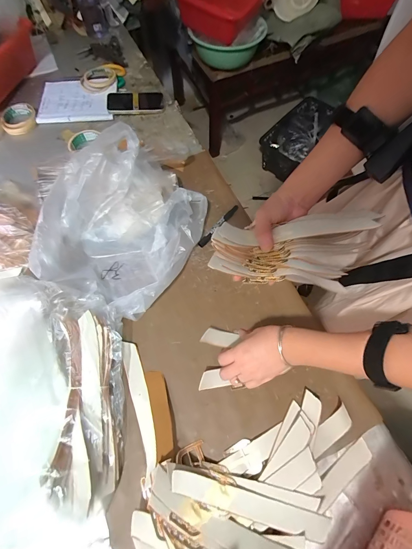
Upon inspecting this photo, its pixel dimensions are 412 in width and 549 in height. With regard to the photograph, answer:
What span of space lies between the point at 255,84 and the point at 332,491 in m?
1.55

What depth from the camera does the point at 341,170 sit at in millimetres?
392

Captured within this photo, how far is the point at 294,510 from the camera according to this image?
38.0 cm

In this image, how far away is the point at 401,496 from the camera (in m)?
0.42

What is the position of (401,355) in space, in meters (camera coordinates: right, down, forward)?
(0.208, 0.087, 0.291)

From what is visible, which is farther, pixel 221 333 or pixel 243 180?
pixel 243 180

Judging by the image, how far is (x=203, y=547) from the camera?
365 mm

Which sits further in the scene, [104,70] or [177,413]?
[104,70]

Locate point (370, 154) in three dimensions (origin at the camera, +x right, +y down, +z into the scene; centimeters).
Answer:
(21.4, -15.7, 35.7)

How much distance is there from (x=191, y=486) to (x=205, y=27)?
1.58m

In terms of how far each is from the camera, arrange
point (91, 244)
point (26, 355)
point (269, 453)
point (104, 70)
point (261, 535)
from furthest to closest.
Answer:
point (104, 70)
point (91, 244)
point (26, 355)
point (269, 453)
point (261, 535)

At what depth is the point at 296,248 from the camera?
16.33 inches

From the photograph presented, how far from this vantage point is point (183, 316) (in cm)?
53.1

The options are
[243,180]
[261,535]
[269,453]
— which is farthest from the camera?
[243,180]

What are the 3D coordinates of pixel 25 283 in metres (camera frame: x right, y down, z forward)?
(-0.305, 0.015, 0.461)

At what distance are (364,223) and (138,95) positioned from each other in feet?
2.35

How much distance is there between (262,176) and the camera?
1579mm

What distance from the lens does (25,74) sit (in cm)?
80.6

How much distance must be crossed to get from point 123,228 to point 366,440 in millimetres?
577

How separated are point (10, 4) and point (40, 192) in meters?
0.60

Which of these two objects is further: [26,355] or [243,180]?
[243,180]

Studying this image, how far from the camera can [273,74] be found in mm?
1313

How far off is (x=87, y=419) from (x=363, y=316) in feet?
1.52
